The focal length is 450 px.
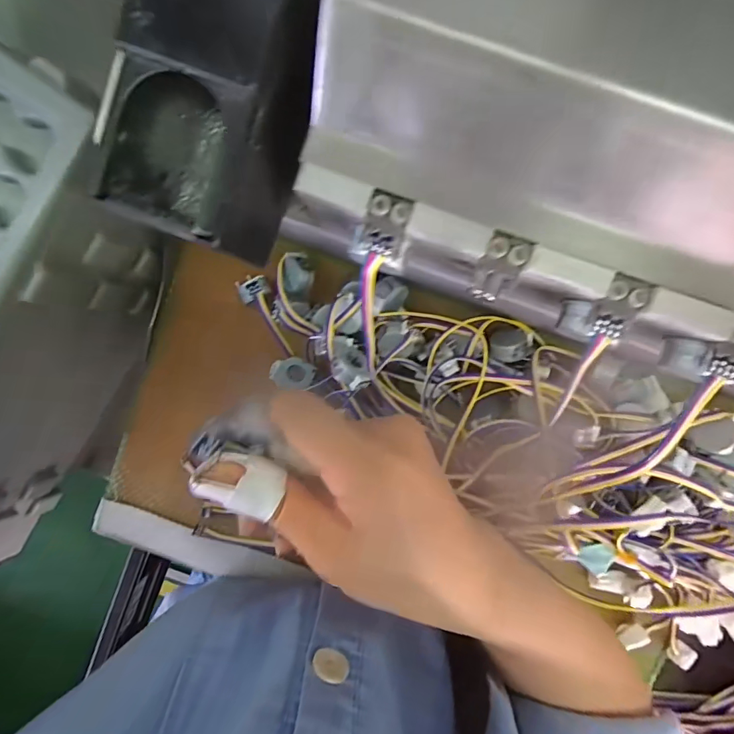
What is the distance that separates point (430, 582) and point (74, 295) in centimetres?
27.2

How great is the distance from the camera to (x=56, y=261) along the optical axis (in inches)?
9.90

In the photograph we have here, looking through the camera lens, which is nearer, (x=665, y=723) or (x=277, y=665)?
(x=277, y=665)

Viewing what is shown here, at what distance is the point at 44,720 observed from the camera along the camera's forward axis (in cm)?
22.5

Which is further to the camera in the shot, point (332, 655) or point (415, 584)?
point (332, 655)

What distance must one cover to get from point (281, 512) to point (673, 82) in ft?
0.807

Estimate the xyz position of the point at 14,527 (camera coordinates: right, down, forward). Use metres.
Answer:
(-0.319, 0.145, 0.404)

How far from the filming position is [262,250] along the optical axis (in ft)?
0.669

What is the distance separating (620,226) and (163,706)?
0.909 feet

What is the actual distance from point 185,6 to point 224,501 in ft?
0.554

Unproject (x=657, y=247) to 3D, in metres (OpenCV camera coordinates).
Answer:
(0.102, -0.042, 0.155)

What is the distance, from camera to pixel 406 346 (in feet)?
0.953

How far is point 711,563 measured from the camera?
0.975 ft

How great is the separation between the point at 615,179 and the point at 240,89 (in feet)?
0.414

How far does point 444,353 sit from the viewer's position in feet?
0.965

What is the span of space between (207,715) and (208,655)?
0.028m

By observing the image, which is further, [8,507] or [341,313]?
[8,507]

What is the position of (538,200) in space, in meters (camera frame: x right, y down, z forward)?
(0.059, -0.057, 0.152)

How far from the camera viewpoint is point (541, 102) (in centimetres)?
13.3

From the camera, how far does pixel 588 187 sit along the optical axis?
148 mm

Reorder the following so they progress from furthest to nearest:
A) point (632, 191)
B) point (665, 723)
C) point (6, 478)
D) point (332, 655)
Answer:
1. point (6, 478)
2. point (665, 723)
3. point (332, 655)
4. point (632, 191)

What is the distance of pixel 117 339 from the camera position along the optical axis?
394 millimetres

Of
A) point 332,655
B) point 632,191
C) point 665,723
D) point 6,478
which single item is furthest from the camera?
point 6,478
